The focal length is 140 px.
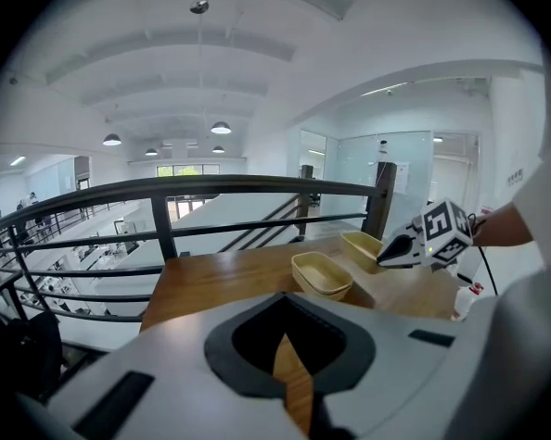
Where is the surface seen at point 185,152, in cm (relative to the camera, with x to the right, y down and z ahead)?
(-372.5, -280.8, 493.8)

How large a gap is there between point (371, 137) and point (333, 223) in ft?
8.43

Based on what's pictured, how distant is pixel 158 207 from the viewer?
486mm

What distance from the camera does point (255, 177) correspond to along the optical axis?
23.47 inches

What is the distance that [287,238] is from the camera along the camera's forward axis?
2645mm

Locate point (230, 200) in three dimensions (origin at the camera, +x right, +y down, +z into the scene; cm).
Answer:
(-70.4, -30.5, 212.3)

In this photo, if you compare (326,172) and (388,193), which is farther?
(326,172)

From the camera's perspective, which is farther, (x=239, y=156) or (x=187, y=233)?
(x=239, y=156)

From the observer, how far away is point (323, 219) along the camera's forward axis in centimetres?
86.5

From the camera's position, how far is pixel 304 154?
400.0 centimetres

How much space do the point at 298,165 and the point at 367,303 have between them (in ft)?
11.78

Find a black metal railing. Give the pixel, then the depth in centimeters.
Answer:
[172,192], 47.1 centimeters

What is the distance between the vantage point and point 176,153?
478.5 centimetres

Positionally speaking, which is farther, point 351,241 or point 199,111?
point 199,111

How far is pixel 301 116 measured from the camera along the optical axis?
7.287 feet

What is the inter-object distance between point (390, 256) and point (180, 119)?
649.0cm

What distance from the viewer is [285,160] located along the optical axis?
3298 mm

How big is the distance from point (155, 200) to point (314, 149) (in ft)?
14.58
